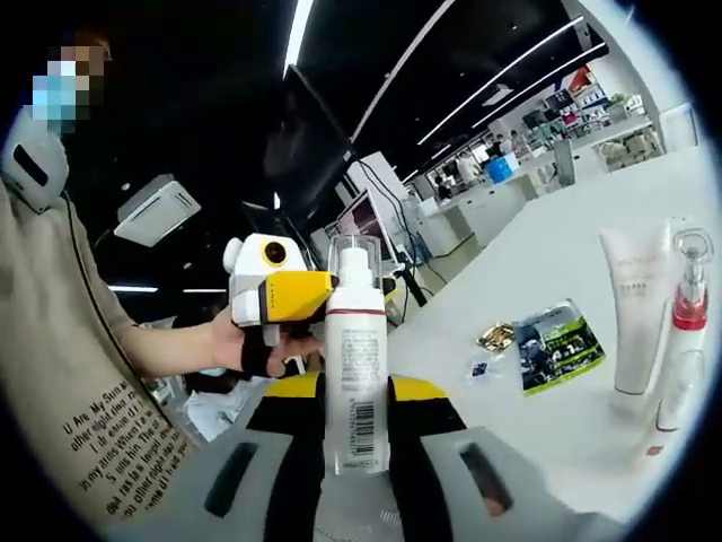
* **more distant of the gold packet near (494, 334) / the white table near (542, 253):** white table
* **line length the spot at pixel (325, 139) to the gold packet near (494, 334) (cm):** 55.9
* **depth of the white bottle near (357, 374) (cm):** 9.0
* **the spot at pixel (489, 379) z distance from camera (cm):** 27.1
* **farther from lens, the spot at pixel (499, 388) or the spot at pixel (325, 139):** spot at pixel (325, 139)
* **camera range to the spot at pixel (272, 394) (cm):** 8.3
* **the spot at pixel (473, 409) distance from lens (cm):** 24.2
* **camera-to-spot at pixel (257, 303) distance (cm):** 14.2
